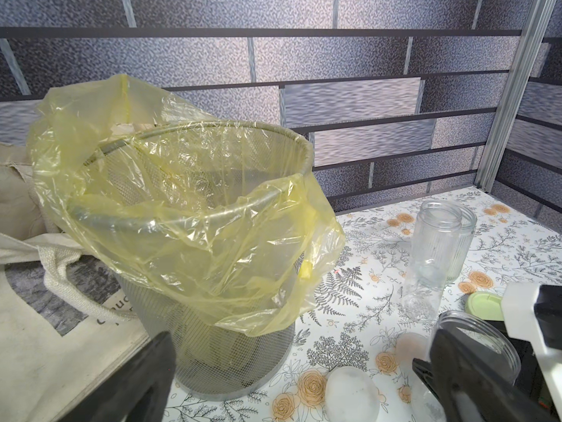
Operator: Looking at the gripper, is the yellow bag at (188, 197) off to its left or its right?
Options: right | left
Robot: left
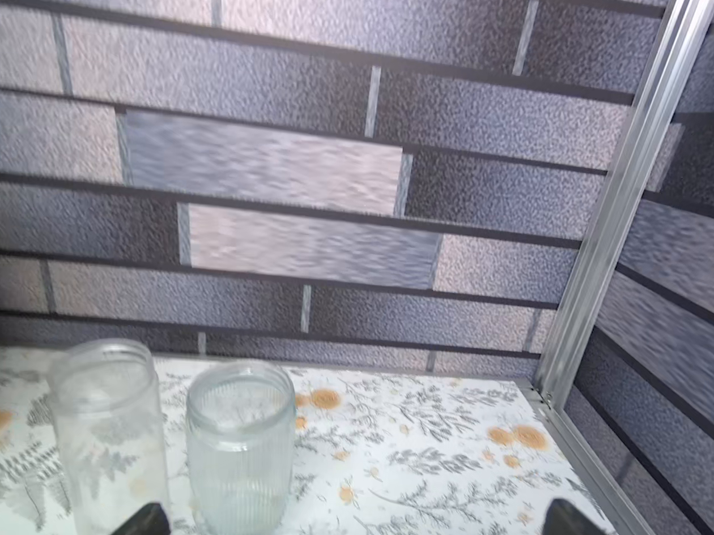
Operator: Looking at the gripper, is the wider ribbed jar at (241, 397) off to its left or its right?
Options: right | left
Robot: left
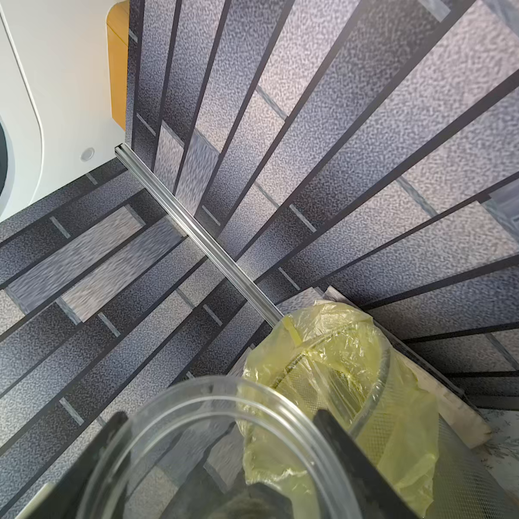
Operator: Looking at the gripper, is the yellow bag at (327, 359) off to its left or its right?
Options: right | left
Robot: right
